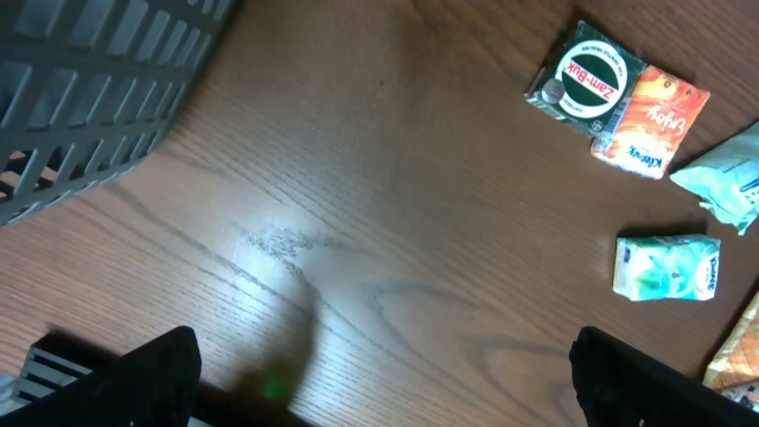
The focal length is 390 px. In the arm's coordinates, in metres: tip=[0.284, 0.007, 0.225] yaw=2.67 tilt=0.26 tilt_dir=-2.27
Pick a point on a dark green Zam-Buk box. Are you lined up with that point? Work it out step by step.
Dark green Zam-Buk box: pixel (581, 87)
Where the gripper would land: (363, 197)
Offset right in the picture ≈ 0.163 m
Offset up in the picture ≈ 0.091 m
Picture right, in the arm's axes = (cos(yaw), sin(yaw)) = (cos(2.67), sin(2.67)) = (-0.891, 0.454)
Picture up, in the arm's axes = (-sin(yaw), cos(yaw)) = (-0.454, -0.891)
Move = offset right · picture right + offset up · picture up = 0.163 · (-0.891, 0.454) + 0.091 · (-0.454, -0.891) = (-0.187, -0.007) m
Target = tip + move = (0.284, 0.007) + (-0.187, -0.007) = (0.097, 0.000) m
Distance to move = √((-0.187)² + (-0.007)²) = 0.187 m
Lined up (within 0.02 m)? 0.187 ≥ 0.02, so no
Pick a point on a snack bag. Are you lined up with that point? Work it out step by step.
Snack bag: pixel (636, 146)
Where the gripper would land: (363, 197)
Offset right in the picture ≈ 0.208 m
Offset up in the picture ≈ 0.047 m
Picture right, in the arm's axes = (cos(yaw), sin(yaw)) = (cos(2.67), sin(2.67)) = (-0.891, 0.454)
Picture up, in the arm's axes = (-sin(yaw), cos(yaw)) = (-0.454, -0.891)
Move = offset right · picture right + offset up · picture up = 0.208 · (-0.891, 0.454) + 0.047 · (-0.454, -0.891) = (-0.207, 0.053) m
Target = tip + move = (0.284, 0.007) + (-0.207, 0.053) = (0.077, 0.060) m
Distance to move = √((-0.207)² + 0.053²) = 0.214 m
Lined up (within 0.02 m)? 0.214 ≥ 0.02, so no
